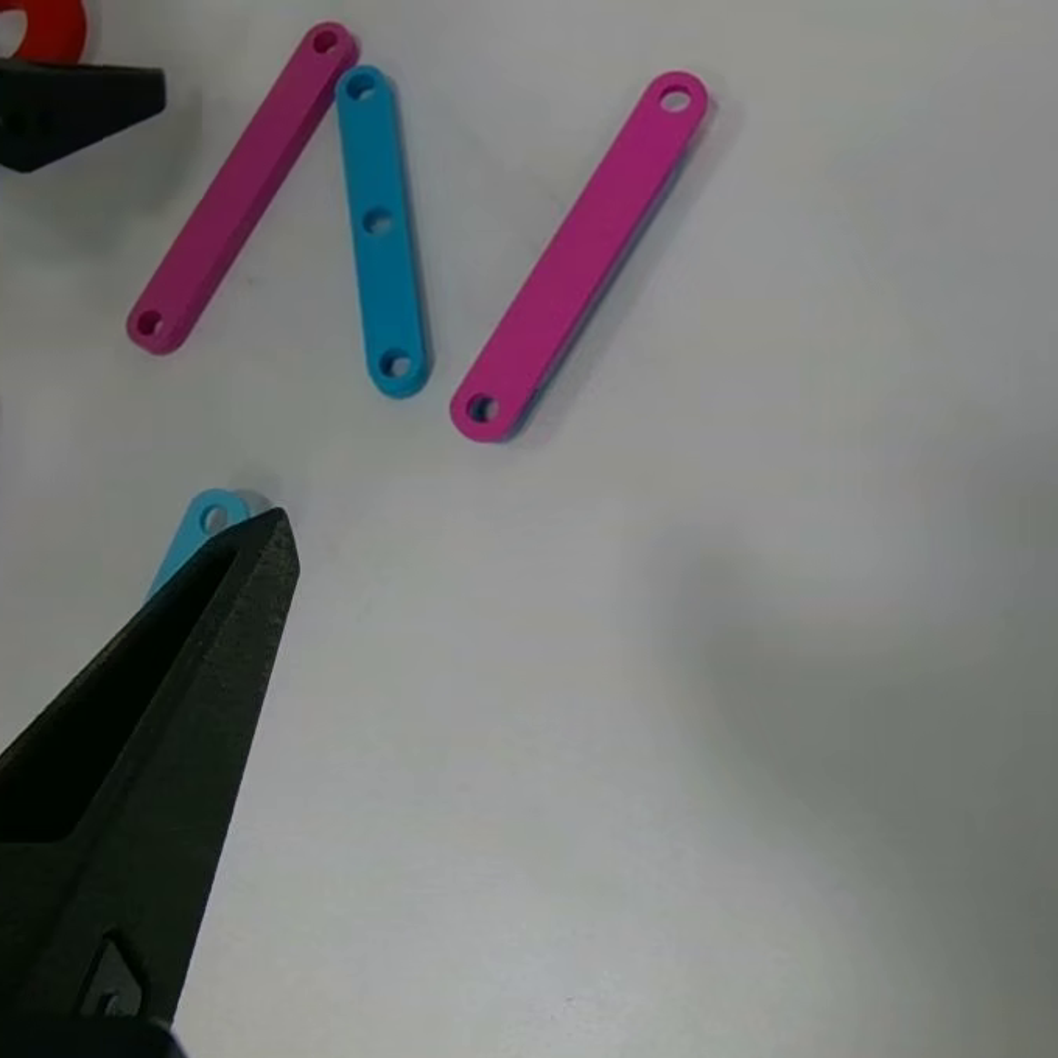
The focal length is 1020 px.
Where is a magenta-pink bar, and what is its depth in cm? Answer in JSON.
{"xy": [570, 277], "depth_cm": 29.7}
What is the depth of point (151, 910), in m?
0.083
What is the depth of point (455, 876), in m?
0.275
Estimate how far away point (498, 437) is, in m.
0.291
